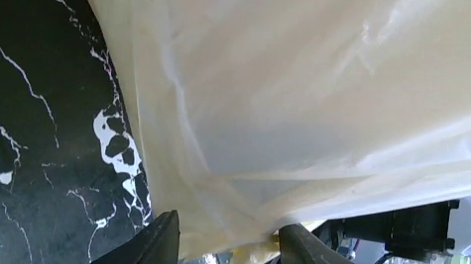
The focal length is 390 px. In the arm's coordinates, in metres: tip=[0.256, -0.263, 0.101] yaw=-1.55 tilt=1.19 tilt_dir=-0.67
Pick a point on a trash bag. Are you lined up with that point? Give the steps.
Trash bag: pixel (309, 75)
Going straight down, the gripper lands at: (79, 202)
Offset right in the picture ≈ -0.016 m (measured in the arm's xy plane; from this camera angle, the point appears right of the landing spot)
Offset up in the picture ≈ 0.050 m
Picture right, in the arm's axes = (cos(yaw), sin(yaw)) = (cos(-1.55), sin(-1.55)) = (0.021, -1.000)
Picture up, in the arm's axes = (-sin(yaw), cos(yaw)) = (1.000, 0.021)
Move = offset right × picture right + offset up × picture up = -0.016 × (0.021, -1.000) + 0.050 × (1.000, 0.021) = (0.050, 0.017) m
Goal = tip + move = (0.256, -0.263) + (0.050, 0.017) = (0.306, -0.246) m
Length of the move = √(0.050² + 0.017²) = 0.053 m
Lined up (within 0.02 m)? 0.053 ≥ 0.02, so no
